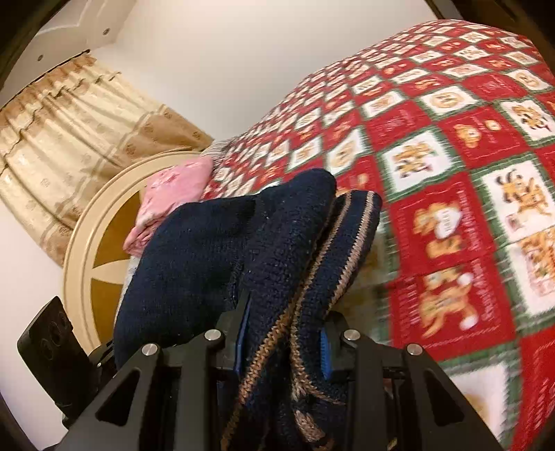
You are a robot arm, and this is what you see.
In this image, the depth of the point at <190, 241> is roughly 159 mm.
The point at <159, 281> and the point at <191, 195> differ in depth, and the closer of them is the point at <159, 281>.
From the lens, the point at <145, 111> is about 1197 mm away.
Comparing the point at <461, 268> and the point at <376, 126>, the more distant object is the point at <376, 126>.
